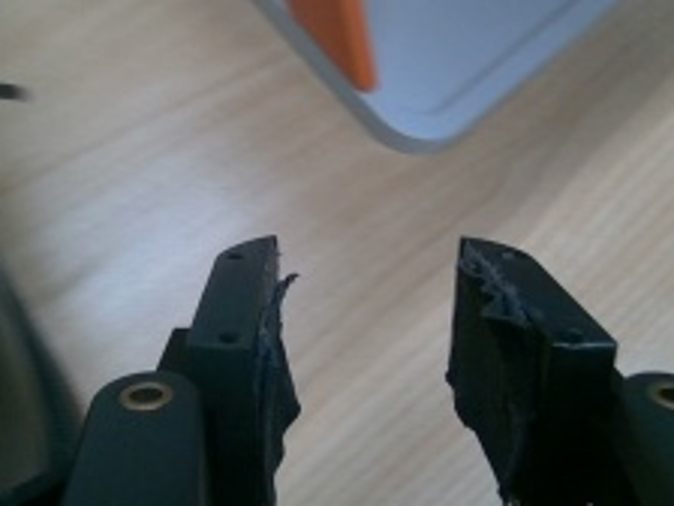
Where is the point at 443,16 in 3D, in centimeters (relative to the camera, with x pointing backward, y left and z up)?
(-24.4, -3.8, 8.6)

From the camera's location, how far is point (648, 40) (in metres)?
0.273

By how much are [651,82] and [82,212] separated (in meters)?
0.222

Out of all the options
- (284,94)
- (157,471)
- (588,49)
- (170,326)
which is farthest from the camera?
(588,49)

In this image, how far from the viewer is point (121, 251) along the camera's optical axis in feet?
0.667

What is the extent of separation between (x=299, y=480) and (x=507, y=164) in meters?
0.134

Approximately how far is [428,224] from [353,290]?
37 mm

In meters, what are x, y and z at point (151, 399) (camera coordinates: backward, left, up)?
(-0.075, 0.022, -0.017)

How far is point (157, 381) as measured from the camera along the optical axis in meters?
0.076

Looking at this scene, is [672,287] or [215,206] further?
[672,287]

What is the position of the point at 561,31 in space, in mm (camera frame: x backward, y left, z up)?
(-251, -83, 82)

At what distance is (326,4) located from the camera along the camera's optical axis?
205mm

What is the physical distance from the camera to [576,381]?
76 millimetres

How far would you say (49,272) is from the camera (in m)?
0.197

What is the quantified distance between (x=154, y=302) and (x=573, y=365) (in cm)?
15.1

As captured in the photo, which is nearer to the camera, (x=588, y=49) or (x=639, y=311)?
(x=639, y=311)

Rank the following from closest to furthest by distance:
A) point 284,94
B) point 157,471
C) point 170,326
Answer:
point 157,471
point 170,326
point 284,94

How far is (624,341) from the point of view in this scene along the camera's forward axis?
0.774 feet

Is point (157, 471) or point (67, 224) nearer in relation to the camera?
point (157, 471)

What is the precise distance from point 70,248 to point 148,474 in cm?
15.5

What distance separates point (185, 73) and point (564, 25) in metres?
0.141

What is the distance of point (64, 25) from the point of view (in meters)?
0.218

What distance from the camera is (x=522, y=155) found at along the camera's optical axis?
24.6 centimetres
